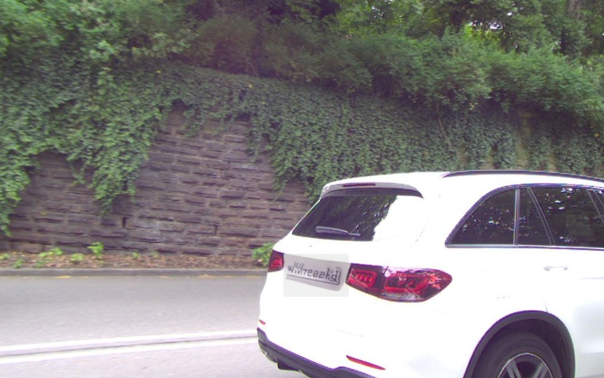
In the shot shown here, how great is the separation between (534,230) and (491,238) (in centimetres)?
49

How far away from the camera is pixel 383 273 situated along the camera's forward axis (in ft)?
9.41

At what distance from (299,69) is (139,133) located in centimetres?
366

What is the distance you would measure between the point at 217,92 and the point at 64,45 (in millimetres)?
2979

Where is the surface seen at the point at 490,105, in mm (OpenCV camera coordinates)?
(4633, -1972, 14722)

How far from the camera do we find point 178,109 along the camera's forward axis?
11.3m

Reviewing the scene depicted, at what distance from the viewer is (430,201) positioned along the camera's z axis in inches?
123

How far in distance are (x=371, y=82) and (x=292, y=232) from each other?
1193 centimetres

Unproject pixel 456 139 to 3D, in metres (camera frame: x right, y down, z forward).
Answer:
(3.67, -1.14, 14.18)

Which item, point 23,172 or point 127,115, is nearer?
point 23,172

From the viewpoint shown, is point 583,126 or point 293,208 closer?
point 293,208

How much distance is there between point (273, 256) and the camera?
8.91ft

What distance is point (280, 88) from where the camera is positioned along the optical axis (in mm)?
12138

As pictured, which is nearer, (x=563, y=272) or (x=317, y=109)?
(x=563, y=272)

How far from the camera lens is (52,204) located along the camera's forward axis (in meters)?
10.1

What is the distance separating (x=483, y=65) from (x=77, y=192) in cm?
921

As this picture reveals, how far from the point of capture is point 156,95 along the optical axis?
1090cm

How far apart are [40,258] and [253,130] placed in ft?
15.6

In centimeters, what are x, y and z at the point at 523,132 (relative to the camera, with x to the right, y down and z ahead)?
(565, -139, 1525)

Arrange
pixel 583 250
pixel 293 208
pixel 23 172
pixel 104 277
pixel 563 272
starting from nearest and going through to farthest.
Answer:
pixel 293 208, pixel 563 272, pixel 583 250, pixel 104 277, pixel 23 172

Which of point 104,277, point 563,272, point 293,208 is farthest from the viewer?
point 104,277

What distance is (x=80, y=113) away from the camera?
1027 cm

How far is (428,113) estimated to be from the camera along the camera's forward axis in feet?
45.5
